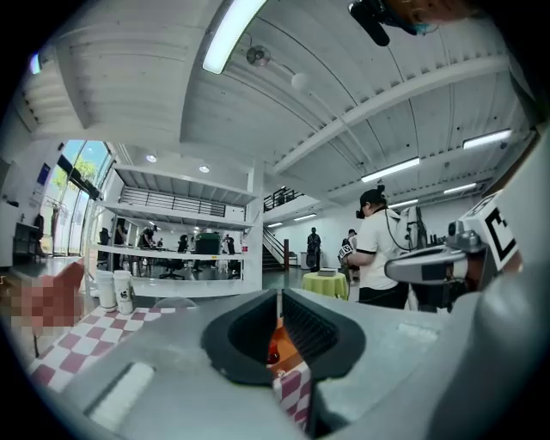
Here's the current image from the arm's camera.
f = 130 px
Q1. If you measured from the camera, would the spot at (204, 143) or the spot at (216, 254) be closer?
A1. The spot at (216, 254)

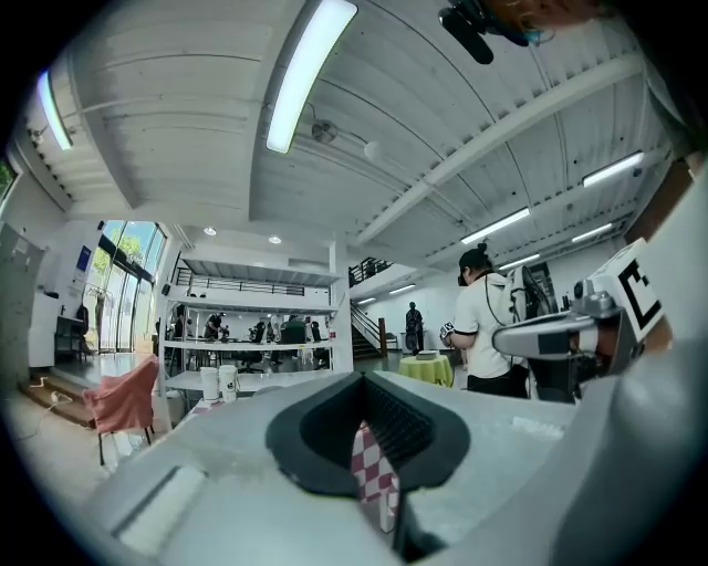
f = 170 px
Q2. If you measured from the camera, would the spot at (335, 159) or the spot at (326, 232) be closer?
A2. The spot at (335, 159)

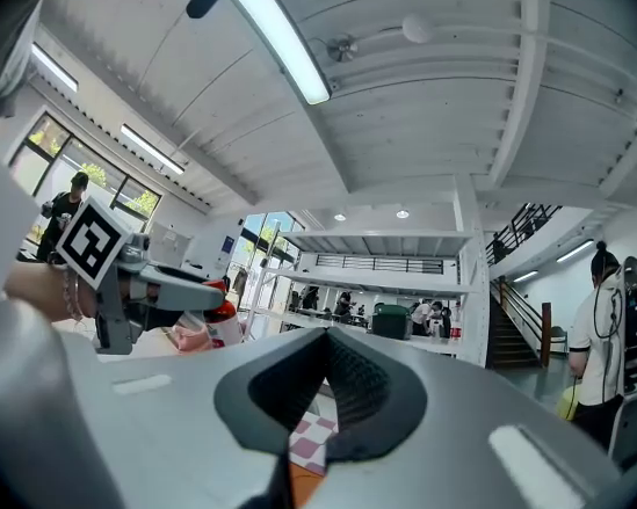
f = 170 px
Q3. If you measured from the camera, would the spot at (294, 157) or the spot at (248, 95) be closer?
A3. The spot at (248, 95)

